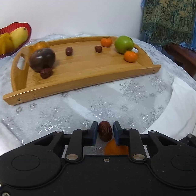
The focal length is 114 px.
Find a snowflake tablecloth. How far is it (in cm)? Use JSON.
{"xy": [122, 98], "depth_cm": 22.0}
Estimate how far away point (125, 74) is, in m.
0.245
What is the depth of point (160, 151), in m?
0.061
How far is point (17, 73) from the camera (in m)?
0.180
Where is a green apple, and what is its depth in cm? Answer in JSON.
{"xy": [124, 44], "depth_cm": 30.8}
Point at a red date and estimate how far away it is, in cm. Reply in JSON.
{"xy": [105, 132], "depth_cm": 14.3}
